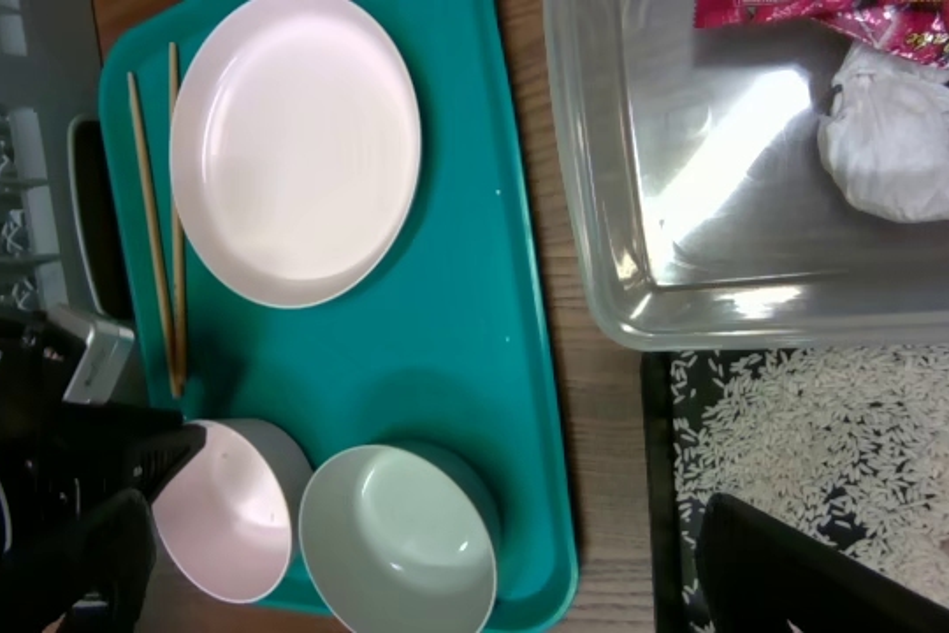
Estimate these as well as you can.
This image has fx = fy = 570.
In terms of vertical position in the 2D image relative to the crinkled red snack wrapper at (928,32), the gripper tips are further down.
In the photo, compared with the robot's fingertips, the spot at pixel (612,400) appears higher.
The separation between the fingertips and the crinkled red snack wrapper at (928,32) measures 24 cm.
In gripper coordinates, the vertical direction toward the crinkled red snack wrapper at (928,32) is up.
